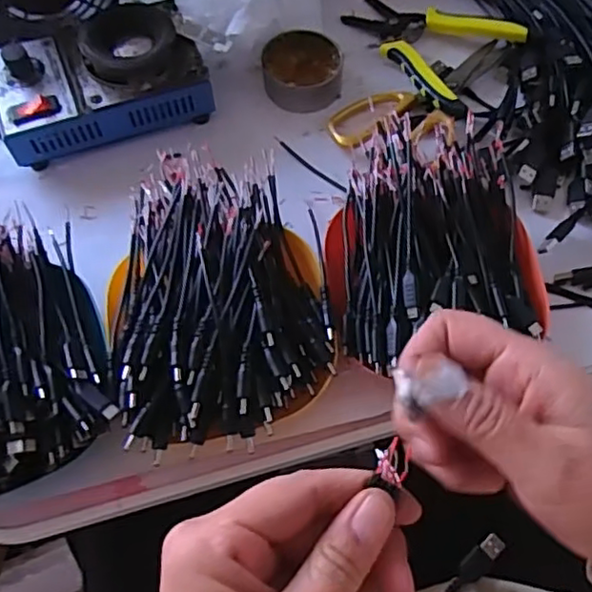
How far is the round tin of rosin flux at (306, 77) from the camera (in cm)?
51.7
